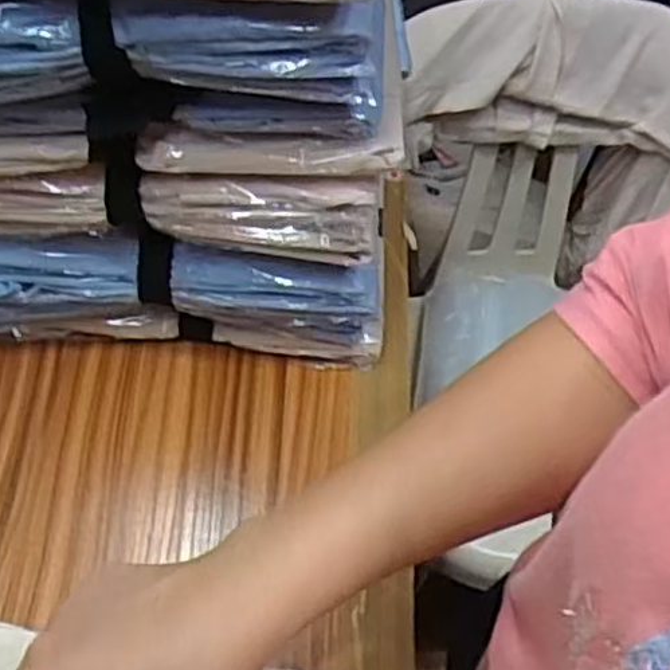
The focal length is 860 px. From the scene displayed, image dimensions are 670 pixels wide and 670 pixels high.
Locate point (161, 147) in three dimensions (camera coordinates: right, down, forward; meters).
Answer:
(-0.086, -0.094, 0.422)

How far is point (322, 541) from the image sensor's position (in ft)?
1.083

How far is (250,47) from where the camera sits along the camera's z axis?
0.360m

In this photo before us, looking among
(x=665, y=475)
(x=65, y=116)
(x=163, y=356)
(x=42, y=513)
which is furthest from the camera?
(x=163, y=356)

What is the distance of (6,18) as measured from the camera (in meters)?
0.356

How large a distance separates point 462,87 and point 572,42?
0.131m

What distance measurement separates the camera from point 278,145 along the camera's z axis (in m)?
0.418

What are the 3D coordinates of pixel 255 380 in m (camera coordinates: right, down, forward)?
(-0.050, 0.028, 0.540)

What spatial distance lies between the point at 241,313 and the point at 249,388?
0.181 feet

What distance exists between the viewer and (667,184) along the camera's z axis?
3.475 feet

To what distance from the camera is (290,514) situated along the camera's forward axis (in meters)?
0.337

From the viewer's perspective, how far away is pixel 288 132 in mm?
412

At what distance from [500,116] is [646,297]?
2.265 feet

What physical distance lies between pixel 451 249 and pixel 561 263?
20.0cm

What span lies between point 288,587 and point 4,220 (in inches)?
10.01

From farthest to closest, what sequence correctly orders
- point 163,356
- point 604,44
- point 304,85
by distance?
point 604,44, point 163,356, point 304,85

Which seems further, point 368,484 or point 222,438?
point 222,438

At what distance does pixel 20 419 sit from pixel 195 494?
0.115 m

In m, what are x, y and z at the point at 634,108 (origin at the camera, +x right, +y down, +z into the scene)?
(0.349, -0.266, 1.006)

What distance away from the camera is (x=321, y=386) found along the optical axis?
0.540 m

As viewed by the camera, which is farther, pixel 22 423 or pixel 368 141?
pixel 22 423

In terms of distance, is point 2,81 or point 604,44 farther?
point 604,44

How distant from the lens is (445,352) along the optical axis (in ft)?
3.496
